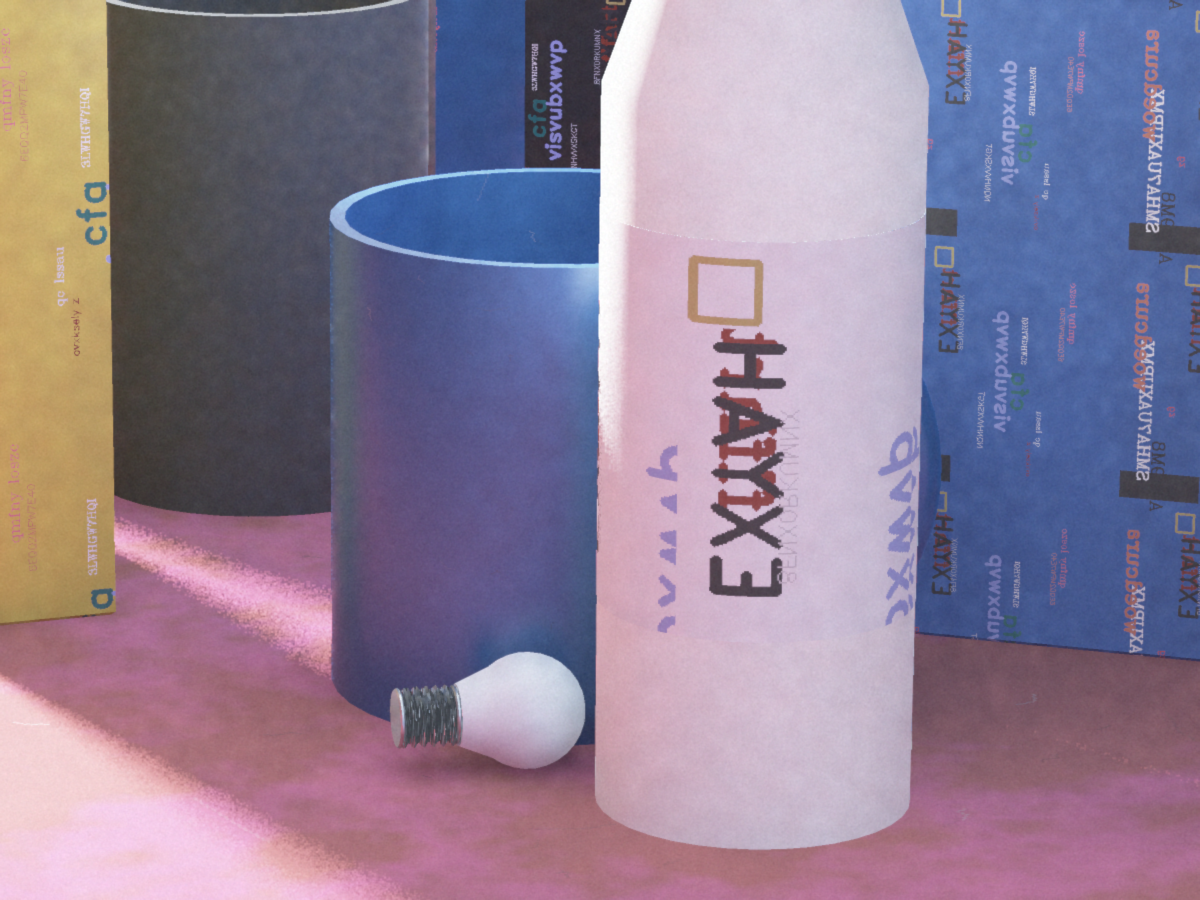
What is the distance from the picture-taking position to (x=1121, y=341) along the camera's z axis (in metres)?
1.047

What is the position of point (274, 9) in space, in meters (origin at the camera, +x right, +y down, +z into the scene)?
(-0.077, -0.104, 1.205)

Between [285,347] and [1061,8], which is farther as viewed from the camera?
[285,347]

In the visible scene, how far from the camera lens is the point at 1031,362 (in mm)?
1054

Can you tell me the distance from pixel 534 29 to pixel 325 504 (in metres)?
0.167

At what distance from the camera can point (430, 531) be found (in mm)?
999

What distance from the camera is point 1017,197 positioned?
3.432 feet

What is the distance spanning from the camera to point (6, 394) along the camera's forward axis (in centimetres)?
106.3

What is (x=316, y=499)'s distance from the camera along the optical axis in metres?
1.161

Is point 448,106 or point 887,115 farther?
point 448,106

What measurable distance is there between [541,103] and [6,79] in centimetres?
25.3

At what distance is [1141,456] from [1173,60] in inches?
3.27

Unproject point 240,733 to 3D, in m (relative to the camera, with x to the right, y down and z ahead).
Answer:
(-0.071, 0.056, 1.009)

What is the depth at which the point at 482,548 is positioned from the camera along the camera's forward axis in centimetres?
99.5

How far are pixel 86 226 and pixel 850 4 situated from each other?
8.34 inches

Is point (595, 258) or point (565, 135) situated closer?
point (595, 258)

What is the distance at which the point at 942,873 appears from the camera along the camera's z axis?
36.79 inches
